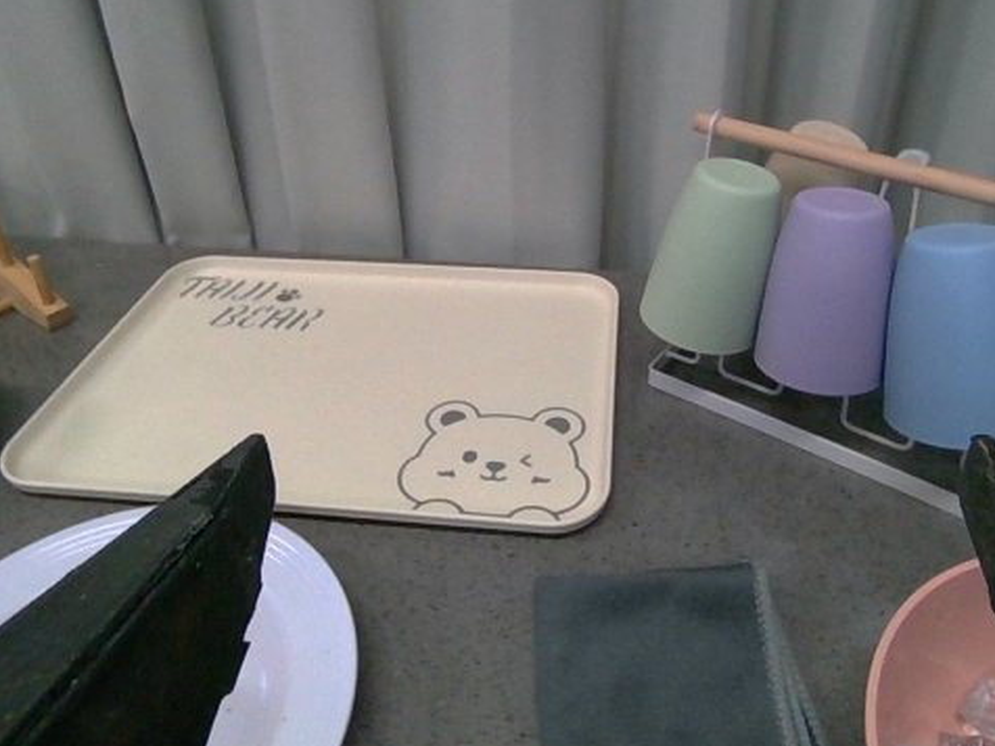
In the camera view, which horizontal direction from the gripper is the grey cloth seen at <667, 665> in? right
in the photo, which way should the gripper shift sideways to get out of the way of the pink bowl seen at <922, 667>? left
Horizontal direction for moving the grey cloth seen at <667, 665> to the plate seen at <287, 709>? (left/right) left
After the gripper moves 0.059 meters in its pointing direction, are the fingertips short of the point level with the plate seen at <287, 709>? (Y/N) Y
